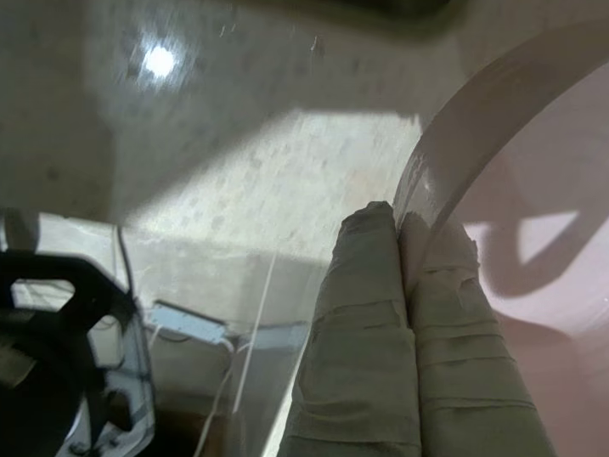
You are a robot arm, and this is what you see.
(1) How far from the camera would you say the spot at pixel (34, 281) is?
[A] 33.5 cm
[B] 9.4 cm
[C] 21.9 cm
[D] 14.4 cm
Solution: [A] 33.5 cm
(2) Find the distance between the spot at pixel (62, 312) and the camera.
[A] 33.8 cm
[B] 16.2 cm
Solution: [A] 33.8 cm
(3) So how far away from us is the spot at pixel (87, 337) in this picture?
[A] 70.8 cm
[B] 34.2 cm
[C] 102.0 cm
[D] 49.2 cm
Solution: [B] 34.2 cm
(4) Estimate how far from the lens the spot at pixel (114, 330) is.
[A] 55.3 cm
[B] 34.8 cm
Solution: [B] 34.8 cm
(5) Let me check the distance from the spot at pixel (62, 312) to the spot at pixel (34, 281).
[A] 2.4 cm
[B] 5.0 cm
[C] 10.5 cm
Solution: [A] 2.4 cm
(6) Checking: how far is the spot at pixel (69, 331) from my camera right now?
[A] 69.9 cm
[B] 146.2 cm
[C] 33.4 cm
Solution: [C] 33.4 cm
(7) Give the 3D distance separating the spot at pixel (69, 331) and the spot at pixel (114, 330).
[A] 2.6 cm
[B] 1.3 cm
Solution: [A] 2.6 cm
